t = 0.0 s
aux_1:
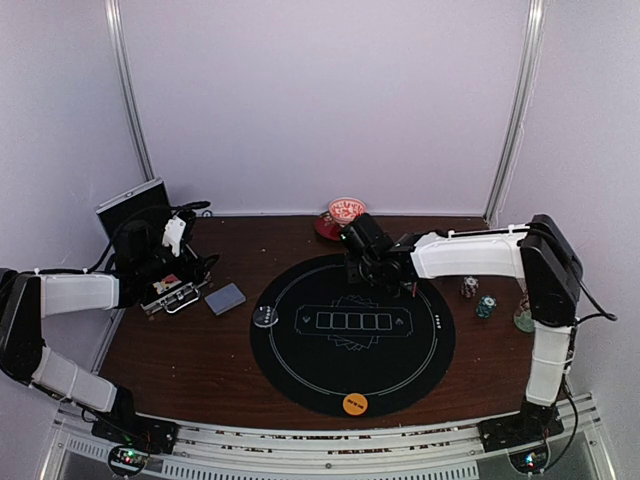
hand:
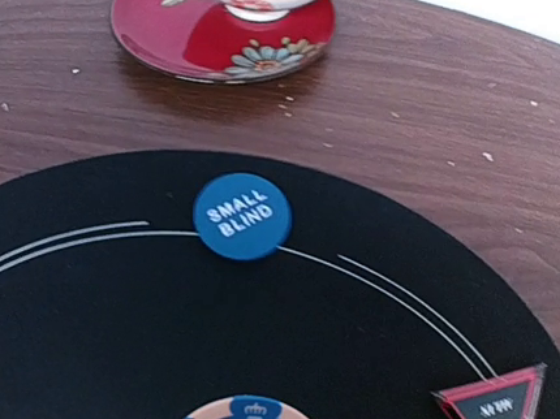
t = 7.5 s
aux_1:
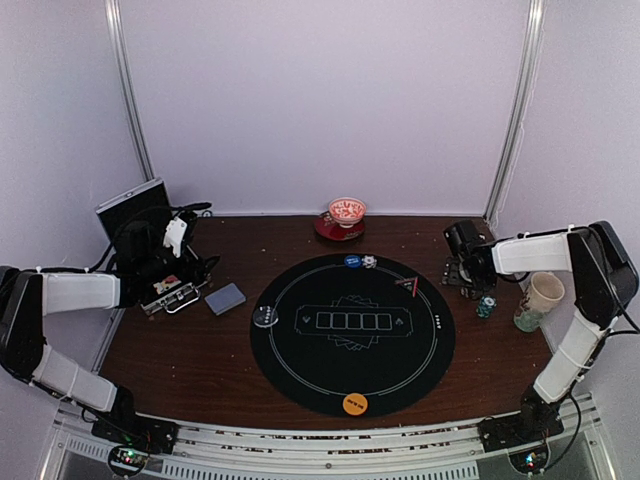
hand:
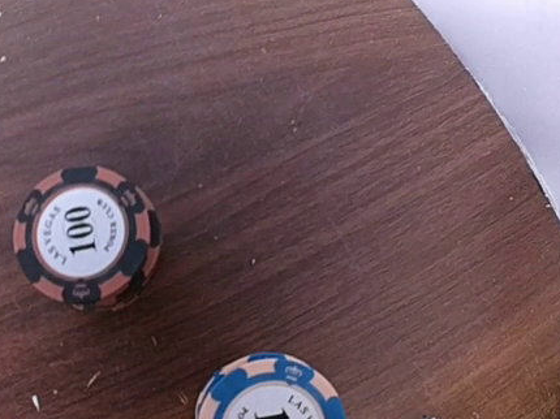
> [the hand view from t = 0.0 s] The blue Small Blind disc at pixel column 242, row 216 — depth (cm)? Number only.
22.2
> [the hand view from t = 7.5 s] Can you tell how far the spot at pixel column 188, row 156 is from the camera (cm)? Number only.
17.1
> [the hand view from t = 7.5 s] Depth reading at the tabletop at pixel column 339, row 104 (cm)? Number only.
19.3
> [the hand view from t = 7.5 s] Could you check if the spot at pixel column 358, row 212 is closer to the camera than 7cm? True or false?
False
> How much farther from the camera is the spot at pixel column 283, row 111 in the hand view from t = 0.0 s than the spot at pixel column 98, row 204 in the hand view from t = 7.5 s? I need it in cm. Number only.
14.9
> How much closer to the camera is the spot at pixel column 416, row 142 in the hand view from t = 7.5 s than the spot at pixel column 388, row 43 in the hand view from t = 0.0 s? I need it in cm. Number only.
11.5
